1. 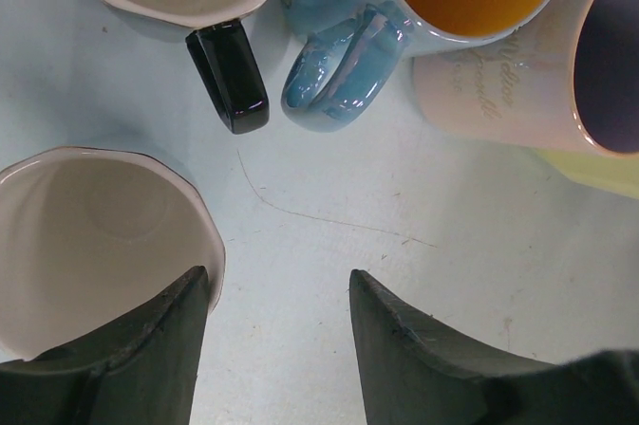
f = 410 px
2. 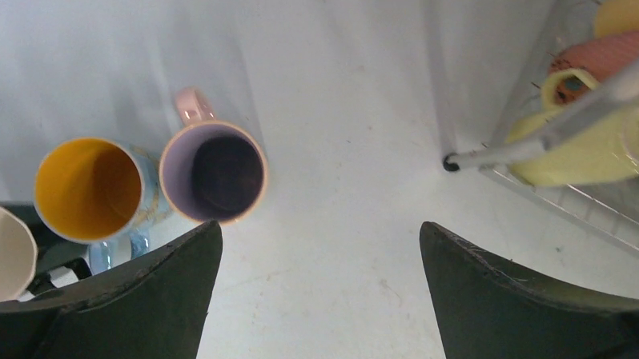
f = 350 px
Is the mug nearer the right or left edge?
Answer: left
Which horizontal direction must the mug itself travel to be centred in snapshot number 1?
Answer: left
